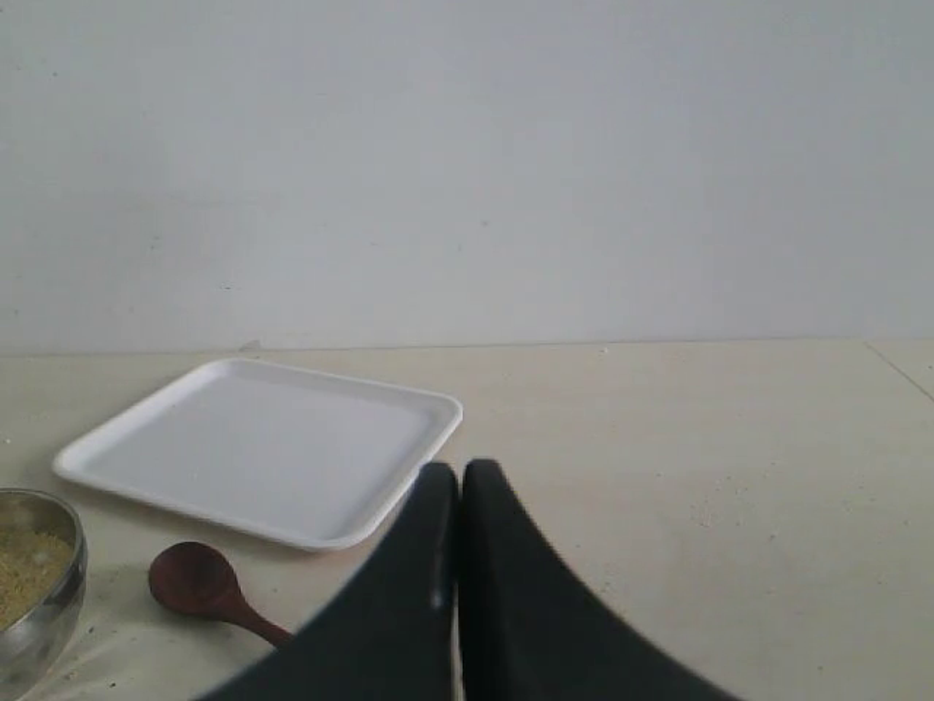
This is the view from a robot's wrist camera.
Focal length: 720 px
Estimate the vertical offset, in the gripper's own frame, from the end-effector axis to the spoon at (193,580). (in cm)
down: 20.5 centimetres
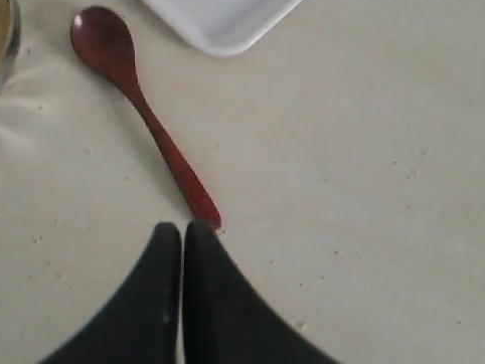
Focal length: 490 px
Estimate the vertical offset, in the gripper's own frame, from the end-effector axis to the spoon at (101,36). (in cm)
up: 0.9 centimetres
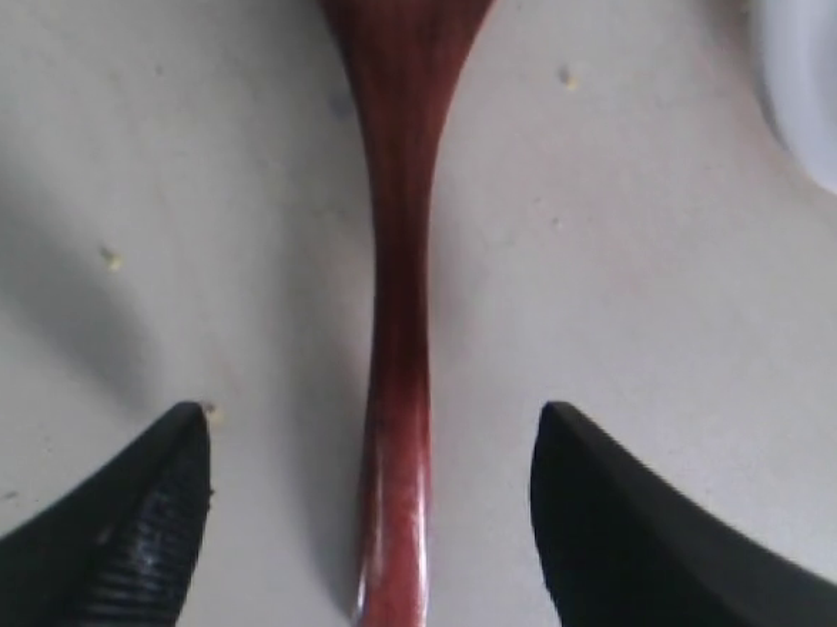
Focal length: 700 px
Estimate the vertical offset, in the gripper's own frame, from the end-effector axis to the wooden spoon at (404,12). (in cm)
up: 7.1 centimetres
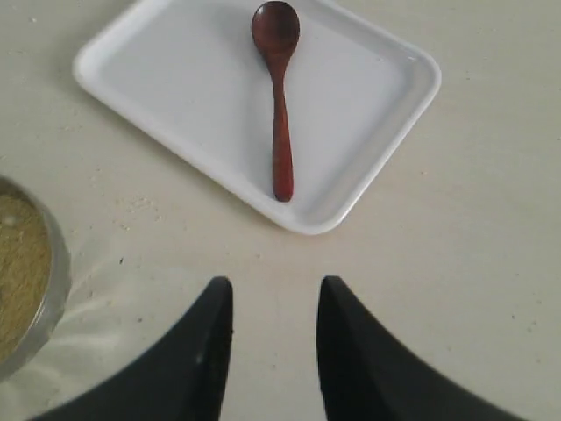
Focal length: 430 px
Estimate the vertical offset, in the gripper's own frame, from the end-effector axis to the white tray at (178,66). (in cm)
up: 4.3 centimetres
